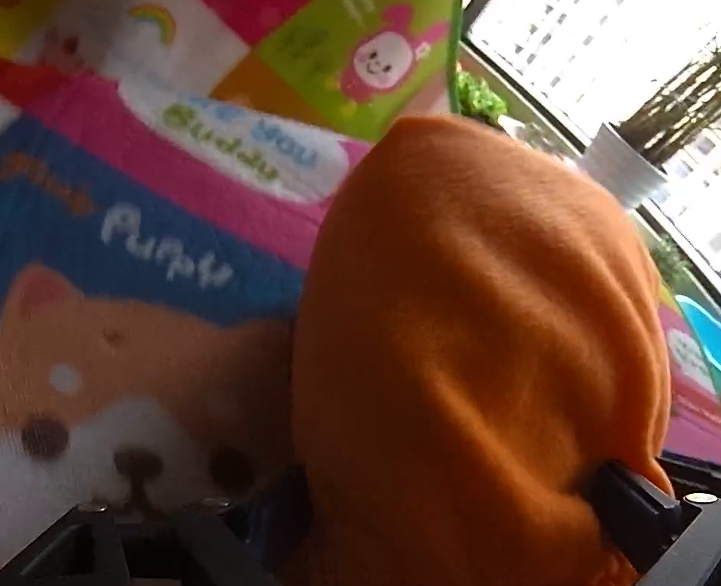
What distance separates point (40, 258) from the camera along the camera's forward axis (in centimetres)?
19.8

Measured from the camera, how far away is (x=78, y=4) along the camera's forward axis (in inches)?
16.63

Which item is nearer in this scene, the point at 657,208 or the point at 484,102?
the point at 657,208

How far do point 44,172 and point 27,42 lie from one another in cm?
31.9

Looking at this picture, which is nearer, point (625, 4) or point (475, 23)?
point (625, 4)

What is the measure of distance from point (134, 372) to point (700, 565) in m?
0.180

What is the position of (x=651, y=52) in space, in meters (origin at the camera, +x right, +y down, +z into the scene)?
(1.192, -1.062, 2.030)

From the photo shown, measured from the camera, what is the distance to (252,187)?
0.291 m

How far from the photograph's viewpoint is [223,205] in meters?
0.270

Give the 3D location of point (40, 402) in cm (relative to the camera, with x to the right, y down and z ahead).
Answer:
(-10.6, 3.3, 16.1)

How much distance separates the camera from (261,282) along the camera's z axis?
25.0cm

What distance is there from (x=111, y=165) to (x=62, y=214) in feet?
0.140

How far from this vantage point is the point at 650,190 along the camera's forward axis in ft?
5.503

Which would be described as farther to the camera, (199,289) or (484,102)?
(484,102)

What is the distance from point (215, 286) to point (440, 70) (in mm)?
493

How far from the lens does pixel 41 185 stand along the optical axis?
21.9 cm

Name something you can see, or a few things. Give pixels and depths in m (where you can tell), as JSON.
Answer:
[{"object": "colourful play mat", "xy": [39, 290], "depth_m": 0.188}, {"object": "blue bowl", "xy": [711, 342]}, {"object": "orange fleece garment", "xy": [476, 365]}, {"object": "potted plant", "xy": [628, 169], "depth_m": 1.645}]

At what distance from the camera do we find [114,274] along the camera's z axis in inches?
8.38
